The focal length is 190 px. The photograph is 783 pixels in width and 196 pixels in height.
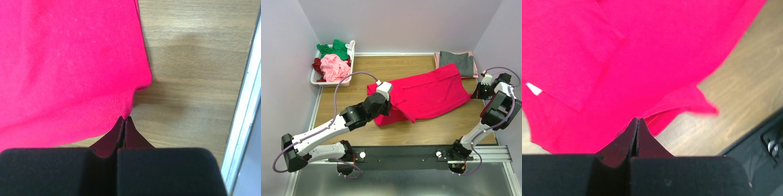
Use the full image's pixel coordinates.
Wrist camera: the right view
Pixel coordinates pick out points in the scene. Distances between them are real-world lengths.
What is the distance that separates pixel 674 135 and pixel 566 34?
0.277 m

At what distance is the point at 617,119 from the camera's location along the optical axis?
342 mm

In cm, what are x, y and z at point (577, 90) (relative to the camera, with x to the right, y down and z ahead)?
(-13.3, -1.4, 33.1)

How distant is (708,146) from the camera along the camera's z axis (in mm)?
382

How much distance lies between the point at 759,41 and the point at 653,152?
1.580ft

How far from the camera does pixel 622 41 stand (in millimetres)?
368

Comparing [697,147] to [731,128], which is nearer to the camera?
[697,147]

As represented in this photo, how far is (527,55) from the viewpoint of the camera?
1.044 feet

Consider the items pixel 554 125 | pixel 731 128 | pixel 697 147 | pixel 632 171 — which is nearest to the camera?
pixel 632 171

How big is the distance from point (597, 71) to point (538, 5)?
164mm

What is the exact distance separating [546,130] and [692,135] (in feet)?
0.873

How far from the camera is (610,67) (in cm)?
35.4

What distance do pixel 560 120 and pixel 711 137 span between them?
0.951ft

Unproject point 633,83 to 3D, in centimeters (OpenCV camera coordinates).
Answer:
(-3.6, -2.8, 36.1)

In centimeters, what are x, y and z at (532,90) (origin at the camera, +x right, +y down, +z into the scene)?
(-20.5, -1.3, 31.3)

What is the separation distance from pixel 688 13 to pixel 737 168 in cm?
43.6

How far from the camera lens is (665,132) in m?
0.365

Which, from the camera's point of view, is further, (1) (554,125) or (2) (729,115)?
(2) (729,115)

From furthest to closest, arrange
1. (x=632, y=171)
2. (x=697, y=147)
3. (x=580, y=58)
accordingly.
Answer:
(x=697, y=147)
(x=580, y=58)
(x=632, y=171)

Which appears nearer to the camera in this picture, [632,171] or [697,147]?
[632,171]

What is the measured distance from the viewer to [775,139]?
16.40 inches

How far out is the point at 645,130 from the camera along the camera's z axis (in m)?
0.116

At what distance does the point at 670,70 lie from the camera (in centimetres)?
38.5
